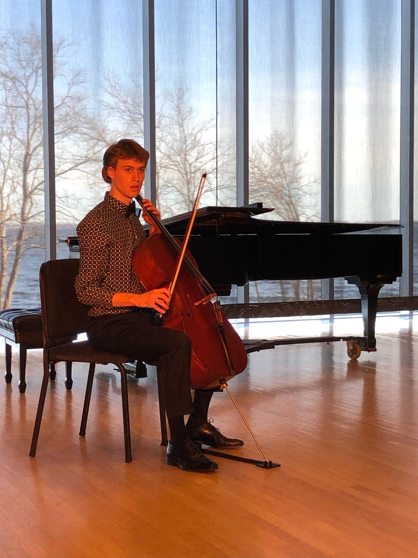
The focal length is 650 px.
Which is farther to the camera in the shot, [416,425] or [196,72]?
[196,72]

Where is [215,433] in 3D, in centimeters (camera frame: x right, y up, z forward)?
(3, -58, 247)

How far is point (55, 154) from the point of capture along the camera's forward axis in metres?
5.42

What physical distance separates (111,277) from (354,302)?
4.58 metres

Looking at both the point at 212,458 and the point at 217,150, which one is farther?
the point at 217,150

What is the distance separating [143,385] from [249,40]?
388cm

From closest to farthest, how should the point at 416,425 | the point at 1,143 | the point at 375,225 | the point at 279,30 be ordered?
the point at 416,425 → the point at 375,225 → the point at 1,143 → the point at 279,30

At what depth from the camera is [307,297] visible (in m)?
6.45

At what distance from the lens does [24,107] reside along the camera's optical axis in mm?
5305

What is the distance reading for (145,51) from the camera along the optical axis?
5738mm

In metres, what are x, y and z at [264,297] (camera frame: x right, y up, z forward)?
(0.53, -0.17, 6.28)

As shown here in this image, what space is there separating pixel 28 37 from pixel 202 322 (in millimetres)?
3959

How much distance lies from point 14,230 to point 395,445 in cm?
383

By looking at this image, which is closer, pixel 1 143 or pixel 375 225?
pixel 375 225

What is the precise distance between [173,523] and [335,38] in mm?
5800

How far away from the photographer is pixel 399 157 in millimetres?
6828

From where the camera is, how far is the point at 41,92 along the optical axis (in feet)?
17.6

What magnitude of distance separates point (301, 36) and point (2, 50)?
289 cm

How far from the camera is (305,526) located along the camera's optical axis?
177 centimetres

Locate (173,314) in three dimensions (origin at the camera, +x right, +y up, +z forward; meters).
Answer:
(-0.12, -0.12, 2.29)

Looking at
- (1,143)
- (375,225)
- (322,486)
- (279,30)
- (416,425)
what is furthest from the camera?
(279,30)

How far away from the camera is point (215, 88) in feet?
19.9

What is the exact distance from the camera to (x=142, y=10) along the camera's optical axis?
5.77 metres
